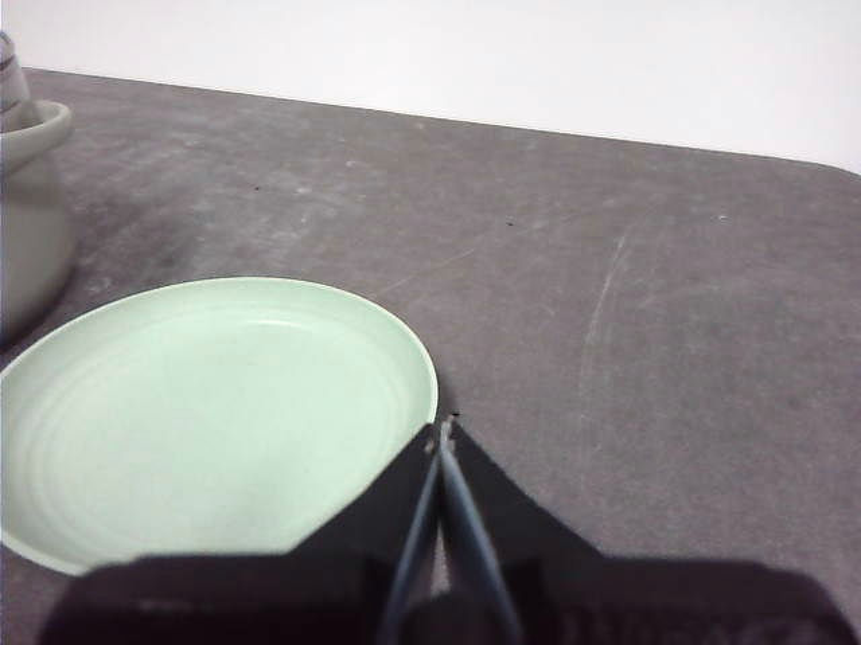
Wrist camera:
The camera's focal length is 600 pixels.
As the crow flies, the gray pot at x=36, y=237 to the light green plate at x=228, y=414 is 13.7 centimeters.
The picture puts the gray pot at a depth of 31.3 centimeters.
